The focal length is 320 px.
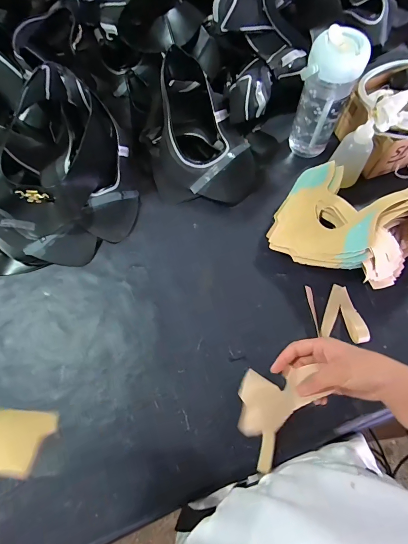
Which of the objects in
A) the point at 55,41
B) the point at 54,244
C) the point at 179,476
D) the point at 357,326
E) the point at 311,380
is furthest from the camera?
the point at 55,41

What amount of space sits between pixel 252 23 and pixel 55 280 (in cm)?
63.6

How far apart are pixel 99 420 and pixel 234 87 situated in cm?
63.3

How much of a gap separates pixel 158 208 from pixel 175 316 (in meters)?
0.223

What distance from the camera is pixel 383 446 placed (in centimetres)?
62.2

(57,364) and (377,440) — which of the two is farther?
(377,440)

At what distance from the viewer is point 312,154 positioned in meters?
0.681

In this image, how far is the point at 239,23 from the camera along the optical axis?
0.639m

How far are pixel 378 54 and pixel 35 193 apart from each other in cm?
83.0

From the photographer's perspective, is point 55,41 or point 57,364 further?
point 55,41

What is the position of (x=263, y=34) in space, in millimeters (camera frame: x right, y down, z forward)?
(124, -494, 664)

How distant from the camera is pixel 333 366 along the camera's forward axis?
37.2 cm

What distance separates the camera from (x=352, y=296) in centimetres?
55.9

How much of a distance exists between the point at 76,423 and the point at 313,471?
1.153ft

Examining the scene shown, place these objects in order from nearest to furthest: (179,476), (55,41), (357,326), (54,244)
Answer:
(179,476), (357,326), (54,244), (55,41)

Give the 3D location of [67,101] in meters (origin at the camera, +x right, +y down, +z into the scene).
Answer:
(-0.226, -0.282, 0.528)

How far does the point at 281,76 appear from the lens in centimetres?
62.8

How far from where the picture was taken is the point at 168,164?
0.596 m

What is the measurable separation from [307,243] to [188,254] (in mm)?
212

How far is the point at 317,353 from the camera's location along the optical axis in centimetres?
39.2

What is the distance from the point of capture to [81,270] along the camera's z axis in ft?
1.924

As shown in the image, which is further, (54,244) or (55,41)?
(55,41)

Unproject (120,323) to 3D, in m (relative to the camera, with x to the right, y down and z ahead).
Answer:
(-0.144, 0.088, 0.550)
